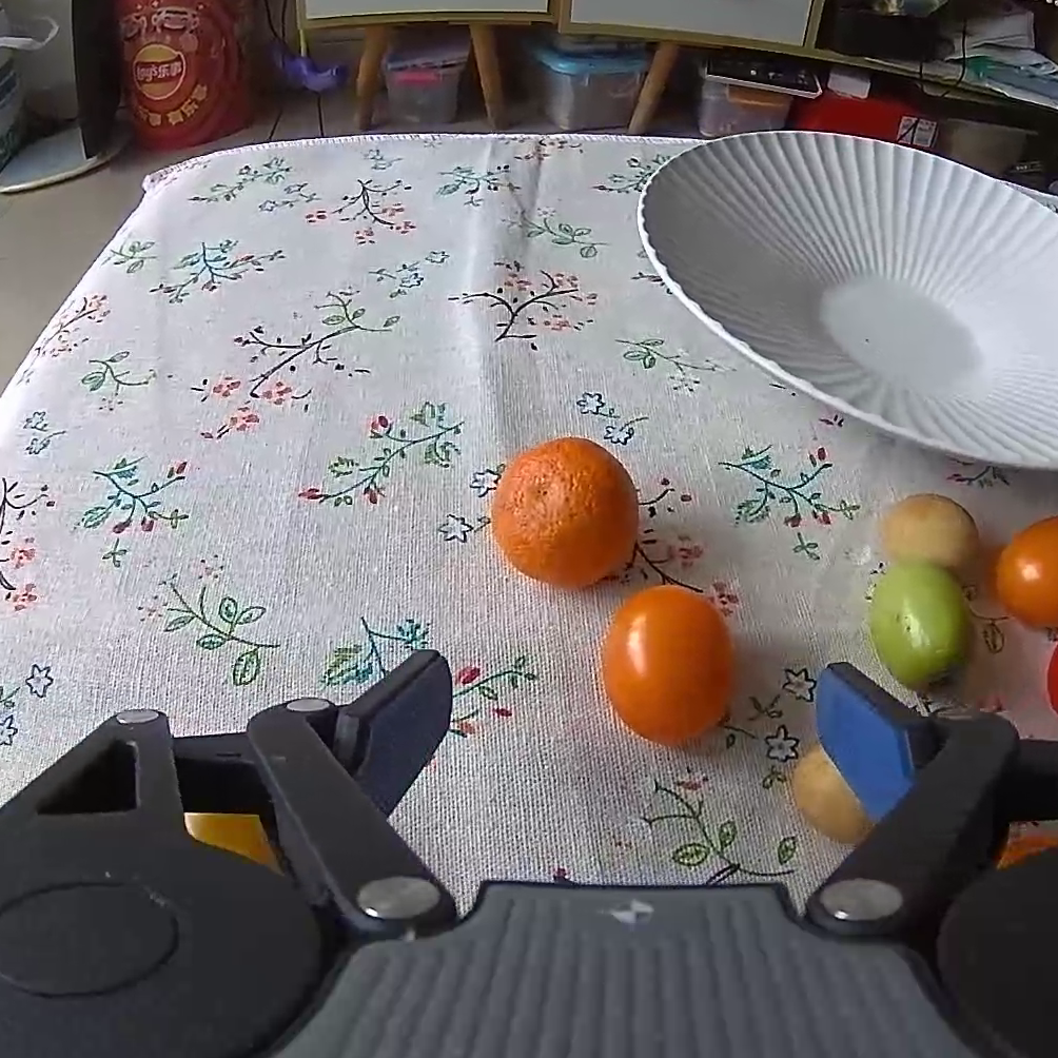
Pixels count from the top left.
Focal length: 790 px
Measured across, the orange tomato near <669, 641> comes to 1.1 inches.
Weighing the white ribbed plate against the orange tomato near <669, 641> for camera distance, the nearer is the orange tomato.
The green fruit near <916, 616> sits 7.1 inches from the camera.
